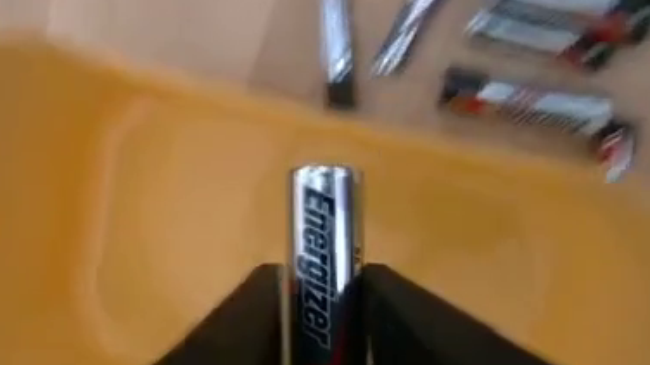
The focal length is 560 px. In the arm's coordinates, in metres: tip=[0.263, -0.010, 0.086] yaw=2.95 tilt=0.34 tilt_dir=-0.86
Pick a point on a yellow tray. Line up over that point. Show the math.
Yellow tray: pixel (44, 253)
Going straight down, the gripper lands at: (324, 293)
Gap right in the image ≈ -0.135 m
Gap up in the image ≈ -0.021 m (as if seen from straight overhead; perspective puts the point's pixel above the landing spot)
Image right, in the arm's axes = (cos(yaw), sin(yaw)) = (cos(2.95), sin(2.95)) = (-0.982, 0.190)
Image up, in the arm's axes = (-sin(yaw), cos(yaw)) = (-0.190, -0.982)
Move = gap right * image right + gap up * image up = -0.135 * (-0.982, 0.190) + (-0.021) * (-0.190, -0.982) = (0.137, -0.005) m
Goal = tip + move = (0.263, -0.010) + (0.137, -0.005) = (0.400, -0.015) m
Length of the move = sqrt(0.137^2 + (-0.005)^2) = 0.137 m
Lined up already (within 0.02 m)? 0.137 >= 0.02, so no
